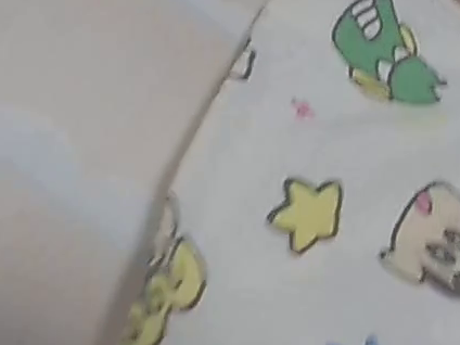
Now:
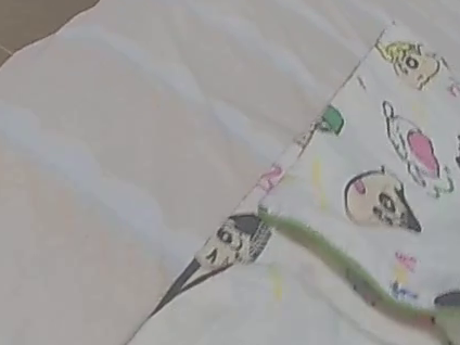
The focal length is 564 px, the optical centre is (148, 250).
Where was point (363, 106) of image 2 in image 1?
out of view
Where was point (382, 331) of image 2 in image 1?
out of view
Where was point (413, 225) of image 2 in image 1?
out of view
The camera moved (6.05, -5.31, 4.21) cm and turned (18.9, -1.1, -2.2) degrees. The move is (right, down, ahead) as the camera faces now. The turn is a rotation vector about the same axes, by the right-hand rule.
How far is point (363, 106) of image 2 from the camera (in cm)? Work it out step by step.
Same point in image 1: out of view, so can't triangulate
Depth by eye ≈ 28.6 cm
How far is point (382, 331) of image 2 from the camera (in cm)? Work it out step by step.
Same point in image 1: out of view, so can't triangulate
Depth by eye ≈ 19.6 cm
